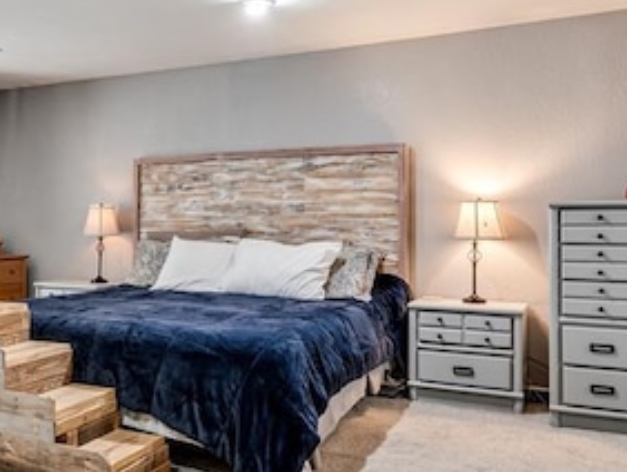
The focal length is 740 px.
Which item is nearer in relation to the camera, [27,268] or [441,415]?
[441,415]

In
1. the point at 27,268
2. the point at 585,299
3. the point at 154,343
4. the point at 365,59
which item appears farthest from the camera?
the point at 27,268

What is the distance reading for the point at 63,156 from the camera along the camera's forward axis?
632cm

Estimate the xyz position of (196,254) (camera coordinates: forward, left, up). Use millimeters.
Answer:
(5148, 838, -134)

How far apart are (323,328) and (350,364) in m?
0.27

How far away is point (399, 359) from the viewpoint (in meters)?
5.02

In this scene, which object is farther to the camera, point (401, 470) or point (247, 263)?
point (247, 263)

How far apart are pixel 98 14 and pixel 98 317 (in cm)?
185

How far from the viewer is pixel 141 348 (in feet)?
10.8

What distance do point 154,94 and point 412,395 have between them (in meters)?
3.09

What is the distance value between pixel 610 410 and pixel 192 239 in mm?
2952

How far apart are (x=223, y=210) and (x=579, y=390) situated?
105 inches

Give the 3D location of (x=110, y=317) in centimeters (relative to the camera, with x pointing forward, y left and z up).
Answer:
(361, 103, -41)

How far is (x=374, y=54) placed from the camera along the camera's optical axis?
536 centimetres

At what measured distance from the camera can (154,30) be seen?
4.65 metres

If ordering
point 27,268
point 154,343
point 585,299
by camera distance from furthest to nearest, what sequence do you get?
point 27,268 > point 585,299 > point 154,343

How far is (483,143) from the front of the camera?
5163mm

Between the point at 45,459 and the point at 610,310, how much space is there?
3.12 metres

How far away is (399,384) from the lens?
198 inches

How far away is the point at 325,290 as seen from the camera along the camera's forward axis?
4.78m

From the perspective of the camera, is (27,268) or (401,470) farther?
(27,268)

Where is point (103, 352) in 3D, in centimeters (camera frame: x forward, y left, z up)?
(336, 99, -55)

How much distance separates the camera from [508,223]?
16.8 ft
